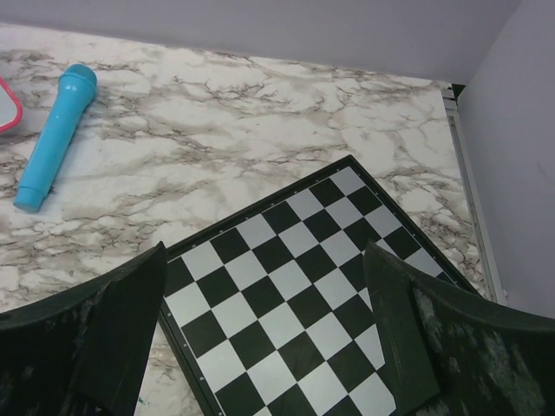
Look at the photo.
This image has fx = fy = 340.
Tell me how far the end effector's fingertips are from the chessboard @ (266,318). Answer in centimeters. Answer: Around 23 centimeters
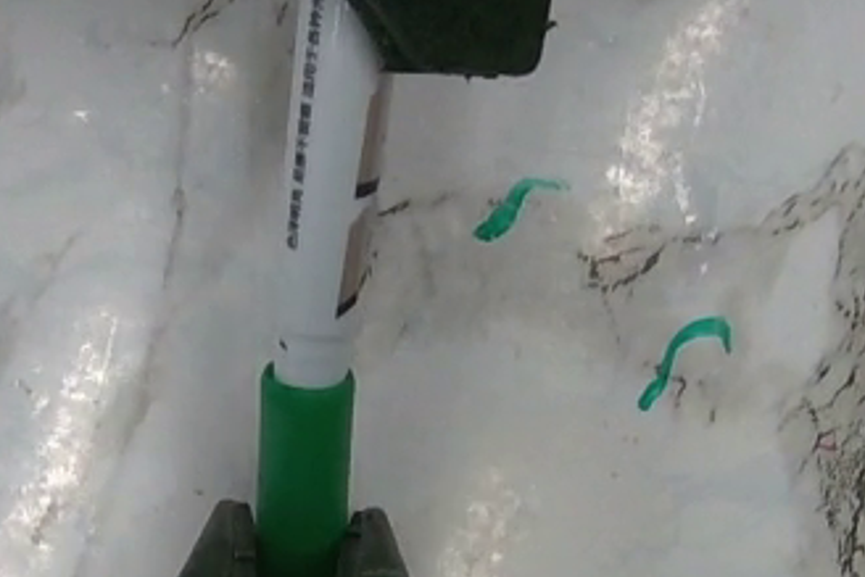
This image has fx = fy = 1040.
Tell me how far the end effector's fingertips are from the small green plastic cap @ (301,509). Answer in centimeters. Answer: Around 2 centimeters
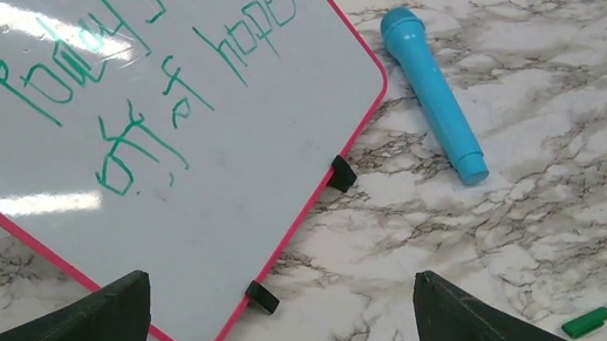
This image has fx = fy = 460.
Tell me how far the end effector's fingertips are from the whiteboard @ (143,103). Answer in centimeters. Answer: Around 24 centimeters
